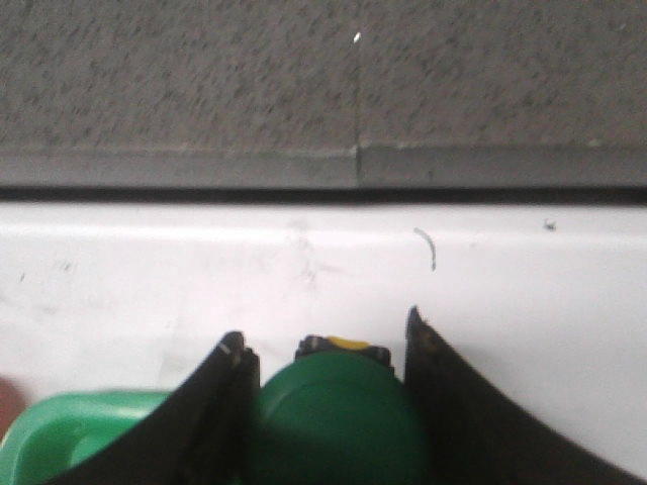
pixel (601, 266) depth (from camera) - 0.285 m
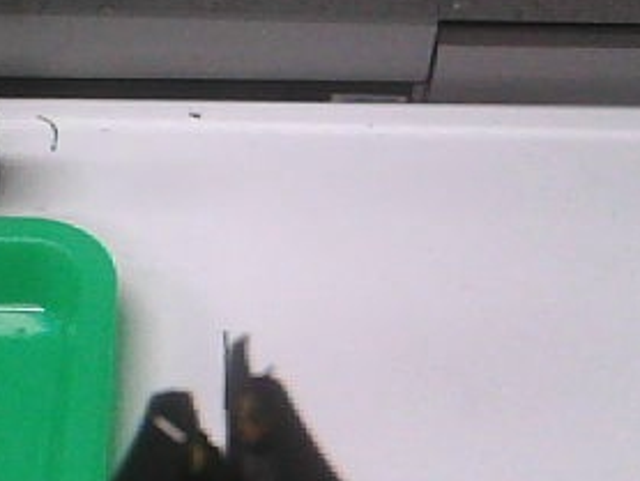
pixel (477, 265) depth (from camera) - 0.499 m
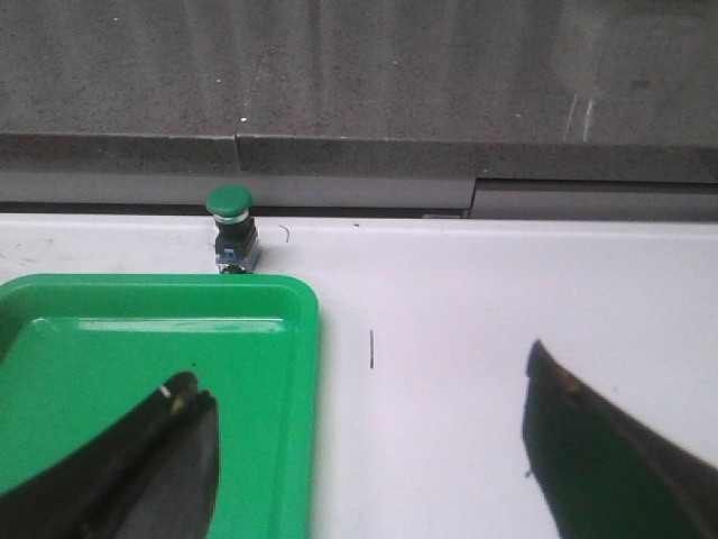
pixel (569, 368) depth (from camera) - 0.432 m
